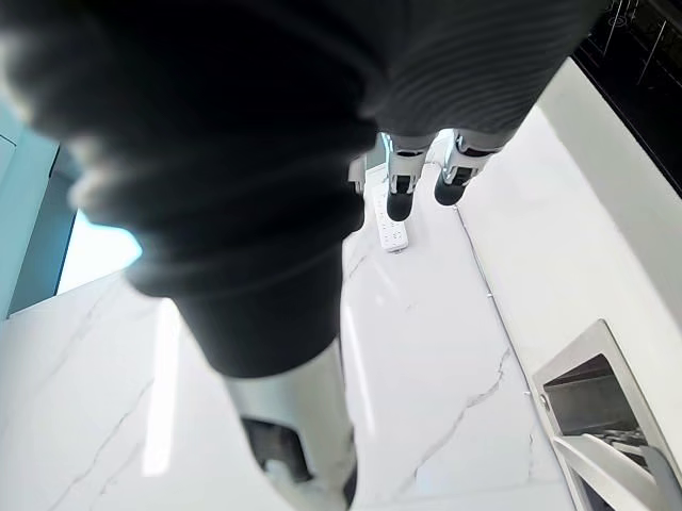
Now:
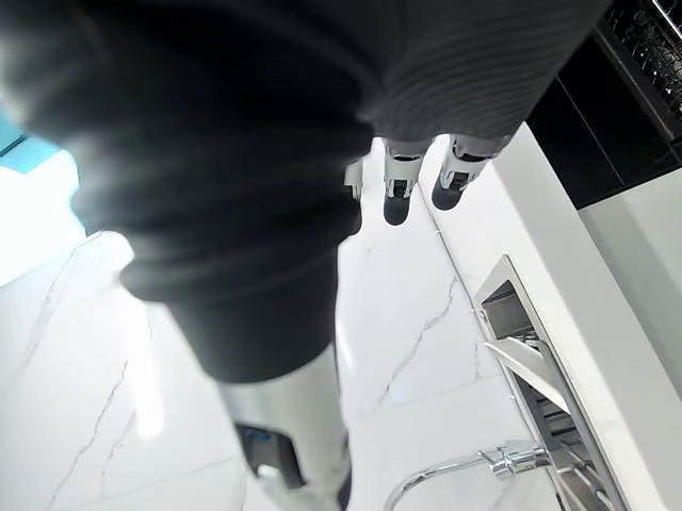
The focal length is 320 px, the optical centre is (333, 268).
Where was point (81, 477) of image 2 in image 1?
[69, 509]
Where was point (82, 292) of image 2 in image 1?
[121, 312]
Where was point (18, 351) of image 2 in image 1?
[48, 362]
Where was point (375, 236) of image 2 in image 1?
[417, 294]
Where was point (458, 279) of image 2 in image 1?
[512, 352]
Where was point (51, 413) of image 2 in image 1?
[60, 432]
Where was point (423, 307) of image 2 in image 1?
[467, 380]
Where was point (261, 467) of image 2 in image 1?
on the gripper
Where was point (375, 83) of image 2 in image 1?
on the gripper
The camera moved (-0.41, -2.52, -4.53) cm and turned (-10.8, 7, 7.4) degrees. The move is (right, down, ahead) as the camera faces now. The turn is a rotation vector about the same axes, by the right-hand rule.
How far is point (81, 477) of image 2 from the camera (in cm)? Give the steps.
In image 1: (69, 509)
Lens distortion: too large to triangulate
Depth by eye ≈ 88.6 cm
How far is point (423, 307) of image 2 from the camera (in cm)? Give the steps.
In image 1: (467, 380)
Lens distortion: small
With the camera's turn undone = (467, 380) rotated by (10.8, -7, -7.4) degrees = (427, 299)
Parallax in y = 299 - 307 = -8 px, too small to triangulate
Depth by eye ≈ 77.8 cm
